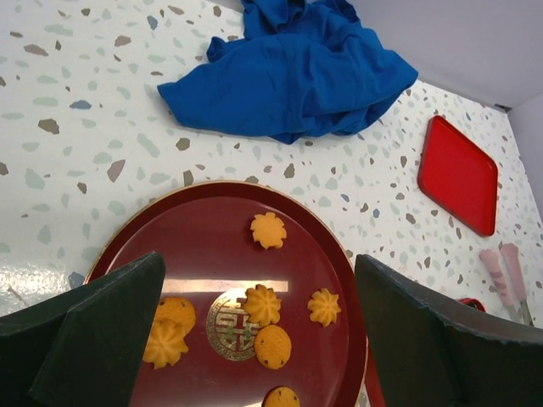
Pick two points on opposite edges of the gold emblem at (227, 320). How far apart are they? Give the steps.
Physical span ≈ 6.8 cm
Opposite edges: (218, 297), (244, 360)
Apparent span = √((244 - 218)² + (360 - 297)²) = 68 px
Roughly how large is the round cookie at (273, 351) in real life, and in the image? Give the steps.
Physical span ≈ 4.3 cm
Opposite edges: (273, 325), (273, 369)
Apparent span = 369 - 325 = 44 px
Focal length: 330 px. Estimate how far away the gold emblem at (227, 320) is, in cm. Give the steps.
Distance = focal length × physical span / apparent span = 330 × 6.8 / 68 = 33.0 cm
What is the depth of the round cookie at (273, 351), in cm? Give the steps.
Distance = focal length × physical span / apparent span = 330 × 4.3 / 44 = 32.2 cm
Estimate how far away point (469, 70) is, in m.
0.690
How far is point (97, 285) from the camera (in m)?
0.100
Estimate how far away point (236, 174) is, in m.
0.402
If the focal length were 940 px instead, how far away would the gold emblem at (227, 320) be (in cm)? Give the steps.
Distance = focal length × physical span / apparent span = 940 × 6.8 / 68 = 94.0 cm
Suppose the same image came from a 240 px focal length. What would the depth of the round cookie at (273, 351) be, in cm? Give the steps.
Distance = focal length × physical span / apparent span = 240 × 4.3 / 44 = 23.5 cm
